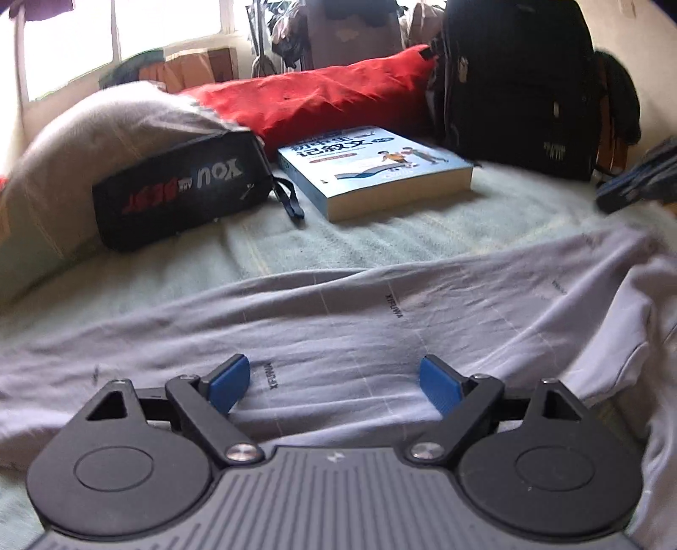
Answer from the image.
what is distance of the bed at pixel x=423, y=229 to the camera
[A] 10.2 cm
[B] 43.1 cm
[C] 26.7 cm
[D] 16.5 cm
Answer: [C] 26.7 cm
When you look at this photo, can you tell me which of the two, the spot at x=114, y=286 or the grey shirt at pixel x=381, y=321, is positioned farther away from the camera that took it?
[A] the spot at x=114, y=286
[B] the grey shirt at pixel x=381, y=321
Answer: [A] the spot at x=114, y=286
From this vantage point, how far off is the spot at x=123, y=257?
[A] 14.9 cm
[B] 7.9 cm
[C] 28.1 cm
[D] 53.1 cm
Answer: [C] 28.1 cm
What distance is the spot at x=444, y=138 from the camera at?
[A] 49.5 cm
[B] 20.2 cm
[C] 31.6 cm
[D] 12.9 cm
Answer: [A] 49.5 cm
Compute the norm of the vector from the bed at pixel x=423, y=229 to the grey shirt at pixel x=381, y=321.
[A] 50.0 cm
[B] 24.8 cm
[C] 12.3 cm
Answer: [C] 12.3 cm
Let me know the depth of the spot at x=579, y=255.
[A] 6.6 cm
[B] 11.8 cm
[C] 20.9 cm
[D] 3.7 cm
Answer: [C] 20.9 cm
Is the spot at x=539, y=102 nearer to the camera than the spot at x=238, y=71, or the other way round?
[A] the spot at x=238, y=71
[B] the spot at x=539, y=102
Answer: [B] the spot at x=539, y=102
